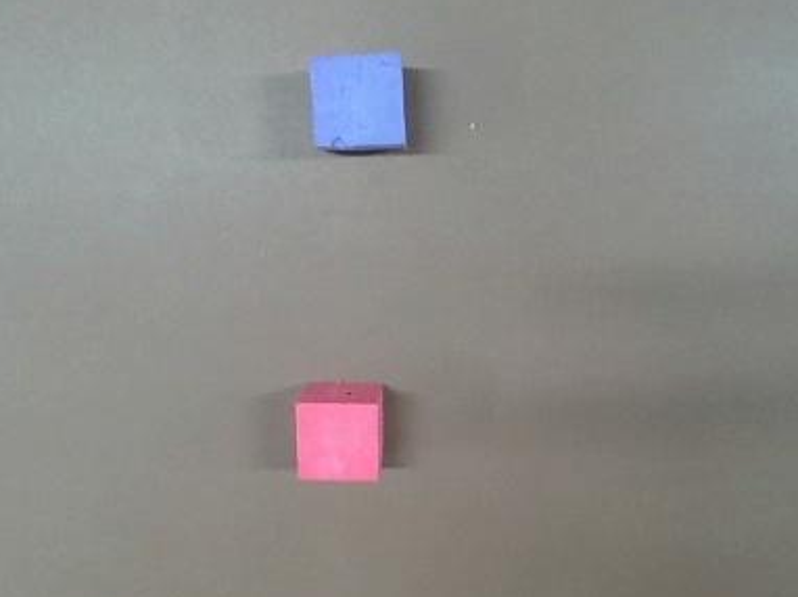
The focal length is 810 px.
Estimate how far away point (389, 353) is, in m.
0.635
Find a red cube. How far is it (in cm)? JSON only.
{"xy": [339, 431], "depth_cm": 59.0}
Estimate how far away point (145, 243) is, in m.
0.619
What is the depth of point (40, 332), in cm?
63.6
